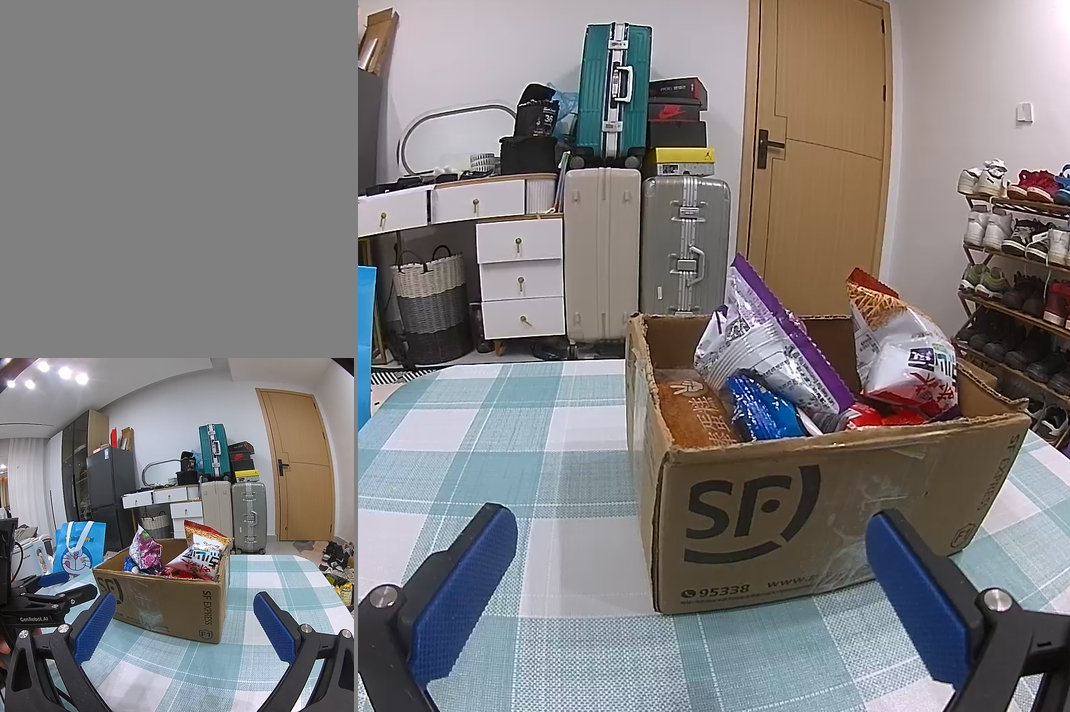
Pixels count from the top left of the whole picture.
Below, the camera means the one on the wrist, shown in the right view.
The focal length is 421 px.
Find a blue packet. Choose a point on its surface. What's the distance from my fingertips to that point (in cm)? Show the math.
Where the fingertips would meet: at (689, 495), depth ≈ 13.1 cm
Blue packet: at (763, 412), depth ≈ 18.2 cm
Forward = object depth - fingertip depth = 18.2 - 13.1 = 5.1 cm
Right of the fingertips ≈ 3.2 cm
Down from the fingertips ≈ -2.3 cm
Straight-line distance = √(forward² + right² + down²) = √(5.1² + 3.2² + (-2.3)²) = 6.4 cm
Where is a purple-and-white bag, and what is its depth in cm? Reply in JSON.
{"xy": [770, 348], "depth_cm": 19.0}
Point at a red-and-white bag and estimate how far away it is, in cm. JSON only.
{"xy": [906, 363], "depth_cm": 21.0}
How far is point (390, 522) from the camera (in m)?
0.215
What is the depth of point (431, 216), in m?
1.342
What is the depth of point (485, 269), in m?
1.509
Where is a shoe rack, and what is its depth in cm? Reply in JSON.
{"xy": [1036, 300], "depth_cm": 118.7}
